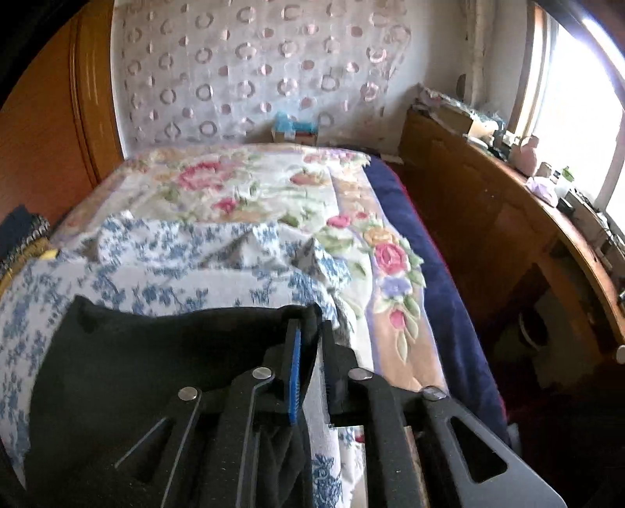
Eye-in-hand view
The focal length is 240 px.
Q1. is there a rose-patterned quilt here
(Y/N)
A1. Y

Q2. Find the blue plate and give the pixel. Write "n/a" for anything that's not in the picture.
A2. n/a

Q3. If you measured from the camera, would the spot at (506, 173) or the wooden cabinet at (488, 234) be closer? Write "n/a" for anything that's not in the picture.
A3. spot at (506, 173)

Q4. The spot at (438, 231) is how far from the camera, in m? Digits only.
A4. 1.305

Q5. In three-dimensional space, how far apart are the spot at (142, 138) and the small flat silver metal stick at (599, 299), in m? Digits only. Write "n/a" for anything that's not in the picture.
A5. n/a

